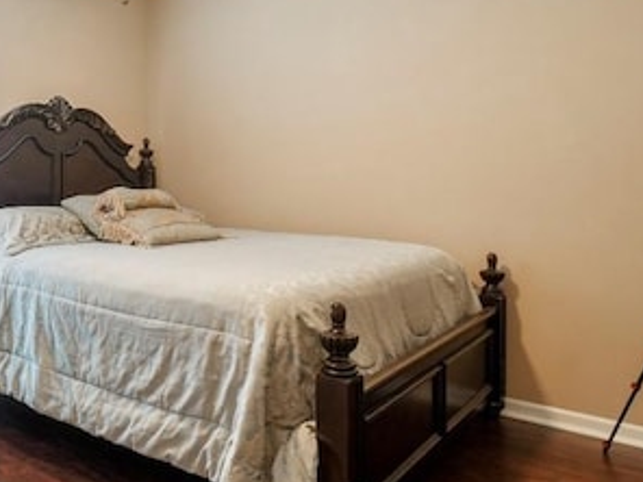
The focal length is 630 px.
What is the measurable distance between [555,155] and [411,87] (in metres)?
0.80

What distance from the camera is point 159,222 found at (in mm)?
3180

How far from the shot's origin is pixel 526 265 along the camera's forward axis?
3414 millimetres

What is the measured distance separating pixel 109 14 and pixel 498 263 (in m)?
3.06

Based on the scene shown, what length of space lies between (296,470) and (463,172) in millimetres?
2047

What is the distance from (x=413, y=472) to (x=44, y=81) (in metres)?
3.11

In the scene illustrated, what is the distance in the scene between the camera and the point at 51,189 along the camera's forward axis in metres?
3.67

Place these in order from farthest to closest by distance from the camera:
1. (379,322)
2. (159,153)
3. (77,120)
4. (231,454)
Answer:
1. (159,153)
2. (77,120)
3. (379,322)
4. (231,454)

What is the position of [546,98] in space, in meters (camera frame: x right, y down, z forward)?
(1.04, -0.70, 3.29)

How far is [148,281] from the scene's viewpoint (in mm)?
2288

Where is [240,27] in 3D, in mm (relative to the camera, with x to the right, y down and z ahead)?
(-564, -1461, 4143)

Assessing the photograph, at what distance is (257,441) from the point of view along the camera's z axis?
1948 millimetres

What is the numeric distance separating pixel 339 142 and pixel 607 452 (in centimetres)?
199

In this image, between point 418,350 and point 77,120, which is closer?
point 418,350

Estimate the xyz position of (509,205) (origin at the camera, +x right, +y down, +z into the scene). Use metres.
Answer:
(0.89, -0.20, 3.42)

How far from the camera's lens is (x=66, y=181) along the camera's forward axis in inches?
149

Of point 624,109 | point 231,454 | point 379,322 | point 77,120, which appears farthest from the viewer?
point 77,120

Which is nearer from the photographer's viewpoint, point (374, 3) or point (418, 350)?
point (418, 350)

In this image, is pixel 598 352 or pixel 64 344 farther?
pixel 598 352

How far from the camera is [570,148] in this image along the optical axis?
326 centimetres

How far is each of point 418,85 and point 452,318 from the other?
1.33 meters

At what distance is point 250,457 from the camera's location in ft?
6.38

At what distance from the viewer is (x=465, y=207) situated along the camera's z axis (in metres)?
3.53
